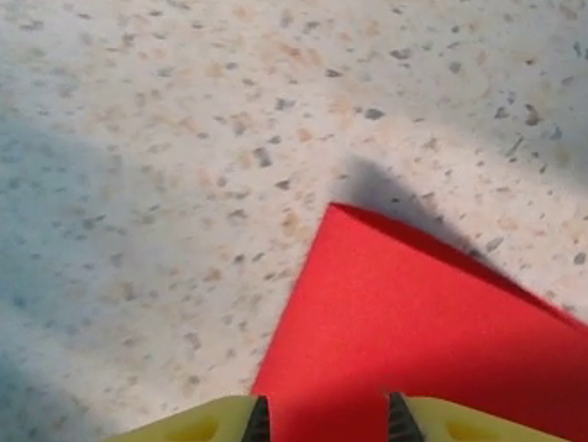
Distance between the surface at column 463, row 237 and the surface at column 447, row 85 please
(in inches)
about 1.1 in
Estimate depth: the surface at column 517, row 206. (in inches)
about 5.0 in
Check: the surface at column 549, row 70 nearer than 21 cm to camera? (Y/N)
Y
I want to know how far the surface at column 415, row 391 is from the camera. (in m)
about 0.136 m
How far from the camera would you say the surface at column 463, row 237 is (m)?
about 0.134 m
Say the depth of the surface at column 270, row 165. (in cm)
about 15.2 cm
